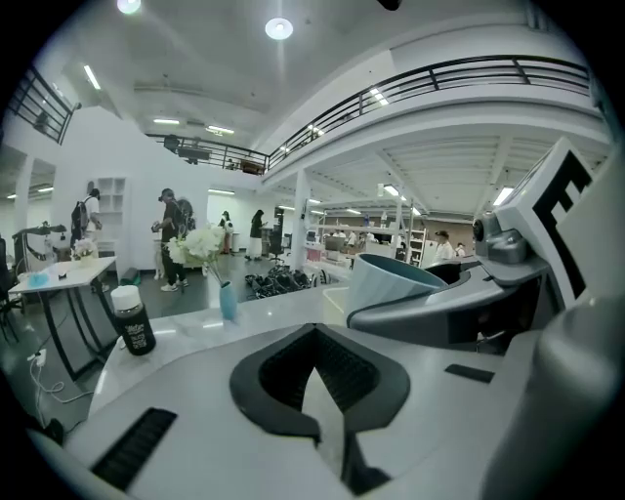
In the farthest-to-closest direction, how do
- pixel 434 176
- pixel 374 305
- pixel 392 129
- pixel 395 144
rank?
pixel 434 176, pixel 395 144, pixel 392 129, pixel 374 305

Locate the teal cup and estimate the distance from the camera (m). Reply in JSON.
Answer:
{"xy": [391, 282], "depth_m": 0.087}

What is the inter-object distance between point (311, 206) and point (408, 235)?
187.3 centimetres

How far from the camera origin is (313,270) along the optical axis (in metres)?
2.887

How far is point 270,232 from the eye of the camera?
18.073 ft

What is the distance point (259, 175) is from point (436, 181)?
16.791ft

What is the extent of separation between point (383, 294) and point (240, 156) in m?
5.769

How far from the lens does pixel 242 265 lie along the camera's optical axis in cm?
362.8

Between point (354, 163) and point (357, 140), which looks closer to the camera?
point (357, 140)

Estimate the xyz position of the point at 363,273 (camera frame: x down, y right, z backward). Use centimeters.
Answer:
(1.5, 3.8, -10.4)

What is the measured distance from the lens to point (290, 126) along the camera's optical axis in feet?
11.934

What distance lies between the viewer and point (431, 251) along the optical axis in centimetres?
443.6

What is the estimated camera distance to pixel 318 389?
0.234 m

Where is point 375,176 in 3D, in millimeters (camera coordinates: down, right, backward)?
(-1848, 1522, -3155)

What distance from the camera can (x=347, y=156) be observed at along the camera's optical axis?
7.357ft

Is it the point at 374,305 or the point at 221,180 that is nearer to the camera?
the point at 374,305

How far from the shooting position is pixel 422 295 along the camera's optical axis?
77 mm

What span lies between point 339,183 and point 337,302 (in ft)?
14.129
